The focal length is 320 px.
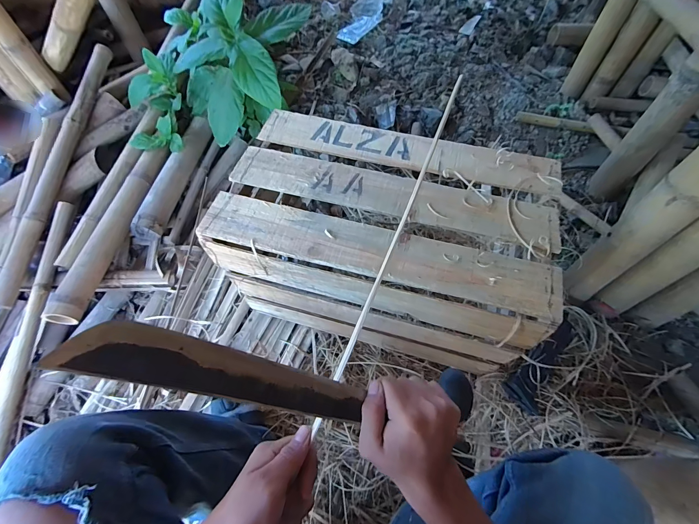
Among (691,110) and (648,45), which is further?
(648,45)

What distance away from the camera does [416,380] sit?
0.35 metres

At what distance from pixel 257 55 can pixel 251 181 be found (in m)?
0.49

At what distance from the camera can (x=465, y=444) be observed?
0.67 metres

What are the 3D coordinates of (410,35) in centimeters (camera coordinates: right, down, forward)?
(28.6, -105.5, 149.5)

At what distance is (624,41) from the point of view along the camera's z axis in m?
1.09

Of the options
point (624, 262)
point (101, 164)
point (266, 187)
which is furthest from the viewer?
point (101, 164)

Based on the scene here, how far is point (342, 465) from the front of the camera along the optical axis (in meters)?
0.66

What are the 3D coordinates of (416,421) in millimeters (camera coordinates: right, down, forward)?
(60, 142, 286)

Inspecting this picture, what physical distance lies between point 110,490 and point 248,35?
102.4 cm

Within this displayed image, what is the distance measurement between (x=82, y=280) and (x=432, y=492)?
88.2 cm

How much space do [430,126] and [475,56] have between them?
1.650ft

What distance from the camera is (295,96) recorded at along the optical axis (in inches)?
51.79

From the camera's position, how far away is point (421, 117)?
125.3 cm

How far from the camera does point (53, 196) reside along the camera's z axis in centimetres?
90.1

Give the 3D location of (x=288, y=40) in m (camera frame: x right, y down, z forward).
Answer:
(-0.277, -1.003, 1.456)

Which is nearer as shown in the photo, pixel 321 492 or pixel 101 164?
pixel 321 492

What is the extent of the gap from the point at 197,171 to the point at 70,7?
1.468ft

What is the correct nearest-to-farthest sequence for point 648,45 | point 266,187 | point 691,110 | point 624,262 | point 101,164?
point 266,187 → point 624,262 → point 691,110 → point 101,164 → point 648,45

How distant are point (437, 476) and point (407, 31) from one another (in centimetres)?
178.5

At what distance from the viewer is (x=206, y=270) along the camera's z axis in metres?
0.89

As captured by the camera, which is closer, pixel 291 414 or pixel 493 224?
pixel 493 224

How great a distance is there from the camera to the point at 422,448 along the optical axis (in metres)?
0.29
